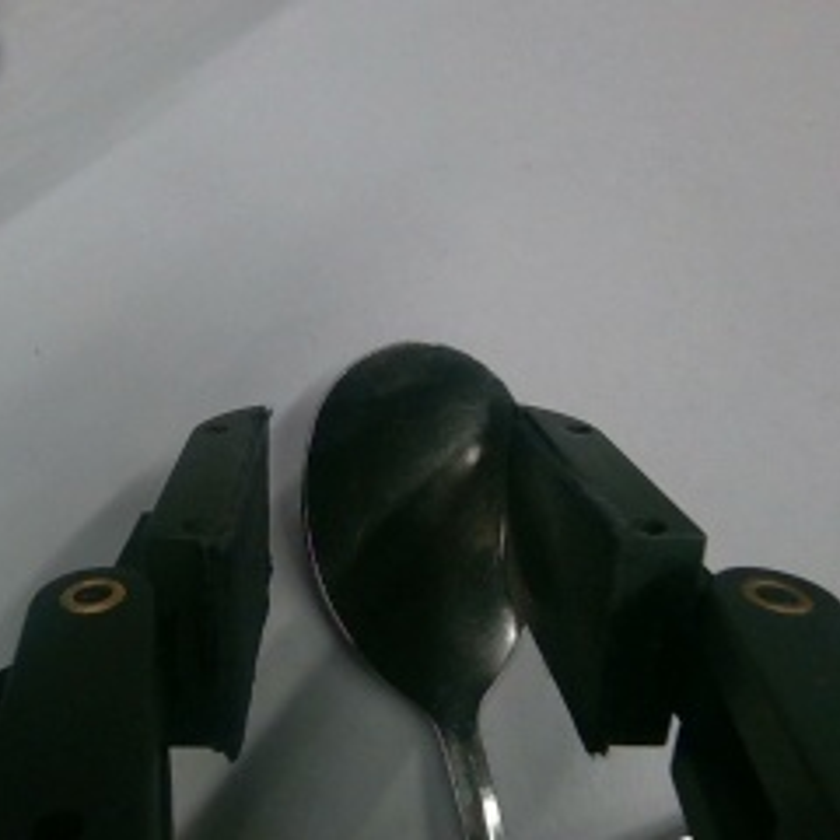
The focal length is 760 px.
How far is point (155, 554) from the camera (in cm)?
7.0
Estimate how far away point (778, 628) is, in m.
0.062
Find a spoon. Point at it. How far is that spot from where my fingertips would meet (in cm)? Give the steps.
Where the fingertips would meet: at (387, 470), depth ~ 11.4 cm
Spoon: at (407, 456), depth ~ 9.2 cm
Forward = object depth - fingertip depth = 9.2 - 11.4 = -2.2 cm
Right of the fingertips ~ 0.1 cm
Down from the fingertips ~ -0.3 cm
Distance = sqrt(forward**2 + right**2 + down**2) = sqrt((-2.2)**2 + 0.1**2 + (-0.3)**2) = 2.2 cm
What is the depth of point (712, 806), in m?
0.064
